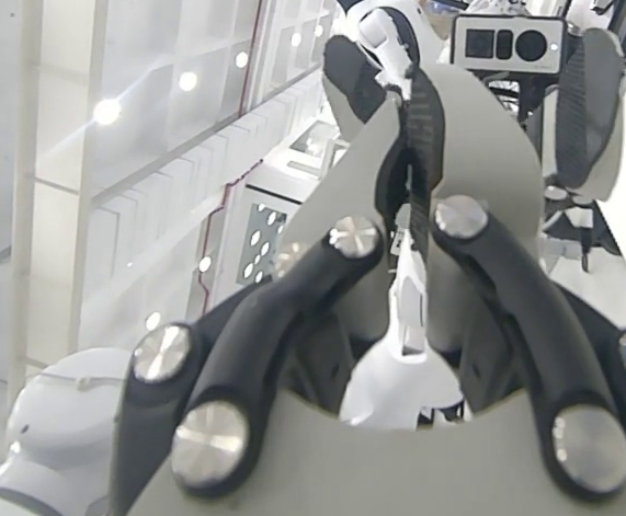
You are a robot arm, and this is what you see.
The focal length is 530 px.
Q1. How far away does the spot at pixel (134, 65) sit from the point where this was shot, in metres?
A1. approximately 5.59 metres

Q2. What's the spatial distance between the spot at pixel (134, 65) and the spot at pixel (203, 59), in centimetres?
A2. approximately 90 centimetres

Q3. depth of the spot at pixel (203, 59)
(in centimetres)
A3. approximately 617 centimetres

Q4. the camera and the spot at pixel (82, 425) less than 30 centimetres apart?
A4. no

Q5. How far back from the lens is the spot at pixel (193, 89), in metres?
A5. approximately 6.29 metres

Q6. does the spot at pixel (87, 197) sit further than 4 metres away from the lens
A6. yes

